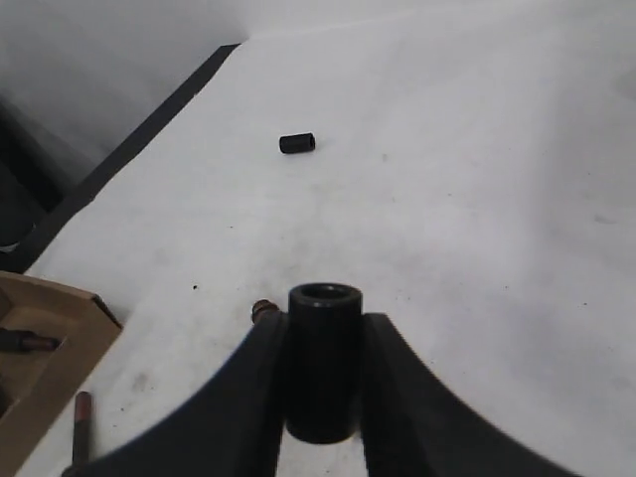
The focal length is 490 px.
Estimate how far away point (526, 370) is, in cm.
26.6
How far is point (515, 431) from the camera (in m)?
0.245
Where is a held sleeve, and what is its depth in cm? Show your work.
Position in the image: (323, 373)
Edges: (320, 444), (327, 283)
Apparent size = sqrt((327 - 320)^2 + (444 - 283)^2) = 161 px
Physical size ≈ 3.6 cm
Depth = focal length * physical size / apparent size = 490 * 3.6 / 161 = 11.0 cm
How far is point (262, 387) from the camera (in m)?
0.082
